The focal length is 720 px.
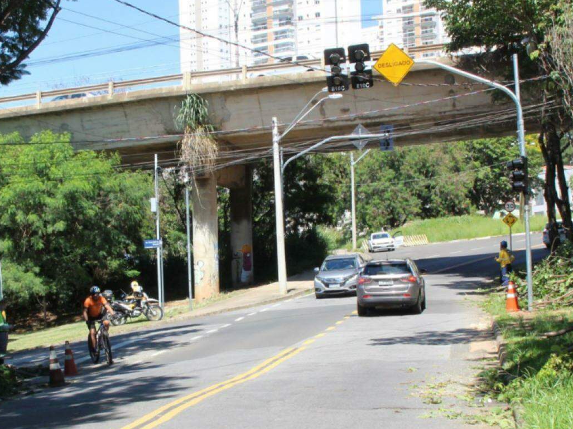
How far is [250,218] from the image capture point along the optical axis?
137 feet

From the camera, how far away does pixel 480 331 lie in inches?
644

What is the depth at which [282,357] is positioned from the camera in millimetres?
13917

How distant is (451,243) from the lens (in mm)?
67416

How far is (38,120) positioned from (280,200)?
12570mm

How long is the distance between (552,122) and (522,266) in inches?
378

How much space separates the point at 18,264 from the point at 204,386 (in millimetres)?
23888

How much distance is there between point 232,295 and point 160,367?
2052cm

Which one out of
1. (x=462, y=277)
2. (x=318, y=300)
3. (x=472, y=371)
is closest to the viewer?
(x=472, y=371)

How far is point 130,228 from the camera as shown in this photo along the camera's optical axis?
36831mm

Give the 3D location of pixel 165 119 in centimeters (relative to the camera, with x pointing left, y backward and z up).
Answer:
(548, -3269, 433)

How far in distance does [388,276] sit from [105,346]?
8221mm

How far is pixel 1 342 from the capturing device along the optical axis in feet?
64.5

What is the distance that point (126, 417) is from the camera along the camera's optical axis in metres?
9.14

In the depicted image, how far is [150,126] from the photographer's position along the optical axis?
32.9 metres

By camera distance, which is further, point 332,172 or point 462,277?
point 332,172

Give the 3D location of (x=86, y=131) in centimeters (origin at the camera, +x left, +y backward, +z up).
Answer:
(942, -3381, 390)

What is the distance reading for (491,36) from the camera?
26161 mm

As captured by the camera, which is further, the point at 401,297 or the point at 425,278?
the point at 425,278

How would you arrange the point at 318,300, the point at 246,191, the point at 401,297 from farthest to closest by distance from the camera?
the point at 246,191 → the point at 318,300 → the point at 401,297

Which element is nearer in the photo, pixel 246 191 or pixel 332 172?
pixel 246 191

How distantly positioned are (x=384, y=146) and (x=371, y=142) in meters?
3.40

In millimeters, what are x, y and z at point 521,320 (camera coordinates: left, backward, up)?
(-5064, -15527, -2279)
